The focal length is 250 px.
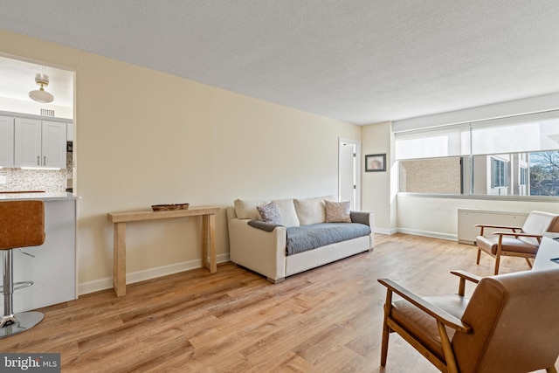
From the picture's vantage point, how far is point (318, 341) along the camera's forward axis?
1.87 m

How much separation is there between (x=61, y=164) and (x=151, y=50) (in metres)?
3.55

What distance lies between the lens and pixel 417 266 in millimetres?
3514

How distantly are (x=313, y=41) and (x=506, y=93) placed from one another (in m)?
3.52

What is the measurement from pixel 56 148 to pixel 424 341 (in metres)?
6.08

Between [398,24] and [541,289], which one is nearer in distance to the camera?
[541,289]

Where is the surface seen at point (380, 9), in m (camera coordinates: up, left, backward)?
(1.42, -0.81, -2.03)

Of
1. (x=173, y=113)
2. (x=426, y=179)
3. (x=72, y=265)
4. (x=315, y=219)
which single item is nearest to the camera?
(x=72, y=265)

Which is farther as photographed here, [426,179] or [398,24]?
[426,179]

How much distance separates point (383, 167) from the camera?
5789 millimetres

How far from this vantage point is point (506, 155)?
4.51m

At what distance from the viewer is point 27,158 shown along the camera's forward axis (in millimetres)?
4363

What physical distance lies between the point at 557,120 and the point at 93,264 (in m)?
6.80

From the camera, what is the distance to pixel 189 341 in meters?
1.87

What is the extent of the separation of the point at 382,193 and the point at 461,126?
1997 millimetres

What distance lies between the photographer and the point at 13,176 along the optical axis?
4391mm

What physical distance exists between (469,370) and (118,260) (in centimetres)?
289

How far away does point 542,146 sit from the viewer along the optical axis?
13.6 feet

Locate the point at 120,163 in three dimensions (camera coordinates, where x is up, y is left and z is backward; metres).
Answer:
(0.26, 1.82, -2.89)

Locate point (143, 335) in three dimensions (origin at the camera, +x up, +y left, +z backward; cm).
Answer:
(-114, 104, -194)

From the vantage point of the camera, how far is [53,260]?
7.98 feet

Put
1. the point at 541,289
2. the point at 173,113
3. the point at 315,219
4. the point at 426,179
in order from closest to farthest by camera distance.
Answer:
the point at 541,289, the point at 173,113, the point at 315,219, the point at 426,179

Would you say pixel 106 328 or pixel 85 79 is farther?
pixel 85 79
